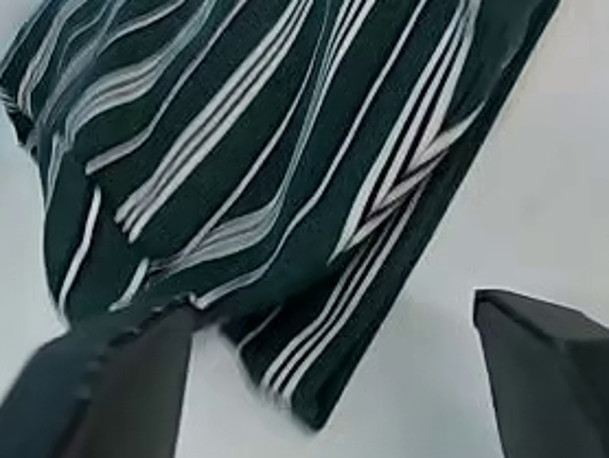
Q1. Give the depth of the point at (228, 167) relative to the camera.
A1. roughly 19.6 centimeters

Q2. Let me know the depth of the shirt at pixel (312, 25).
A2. roughly 19.1 centimeters

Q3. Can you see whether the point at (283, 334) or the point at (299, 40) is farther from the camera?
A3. the point at (299, 40)

